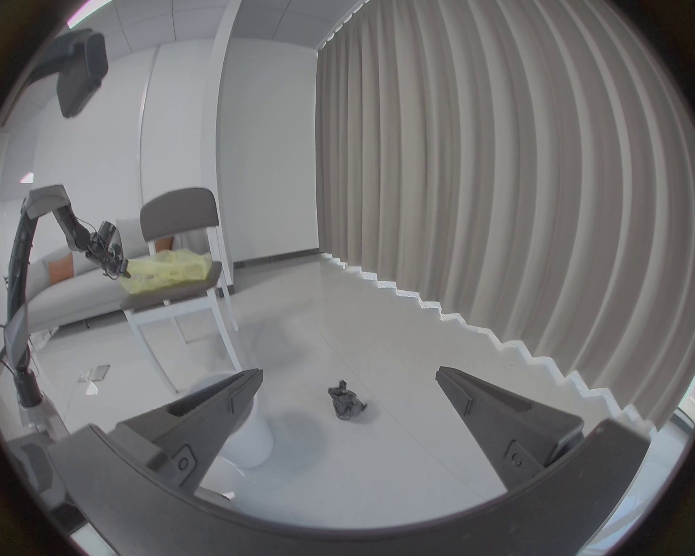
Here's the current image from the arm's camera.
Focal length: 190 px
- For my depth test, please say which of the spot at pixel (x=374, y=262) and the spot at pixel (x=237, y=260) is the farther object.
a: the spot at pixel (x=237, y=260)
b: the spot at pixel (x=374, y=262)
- a: the spot at pixel (x=237, y=260)
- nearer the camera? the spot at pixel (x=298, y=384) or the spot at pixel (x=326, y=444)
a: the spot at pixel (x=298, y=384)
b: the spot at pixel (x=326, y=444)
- b: the spot at pixel (x=326, y=444)
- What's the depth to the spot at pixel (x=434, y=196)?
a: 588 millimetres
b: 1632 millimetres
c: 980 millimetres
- c: 980 millimetres
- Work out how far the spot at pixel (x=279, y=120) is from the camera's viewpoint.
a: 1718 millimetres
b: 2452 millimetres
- a: 1718 millimetres
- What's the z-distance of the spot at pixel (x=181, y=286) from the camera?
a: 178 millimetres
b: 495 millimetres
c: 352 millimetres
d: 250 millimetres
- b: 495 millimetres
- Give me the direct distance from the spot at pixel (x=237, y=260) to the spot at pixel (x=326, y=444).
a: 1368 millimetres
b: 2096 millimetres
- b: 2096 millimetres
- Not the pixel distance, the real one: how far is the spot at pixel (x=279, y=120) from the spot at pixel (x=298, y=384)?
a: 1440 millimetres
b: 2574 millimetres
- b: 2574 millimetres
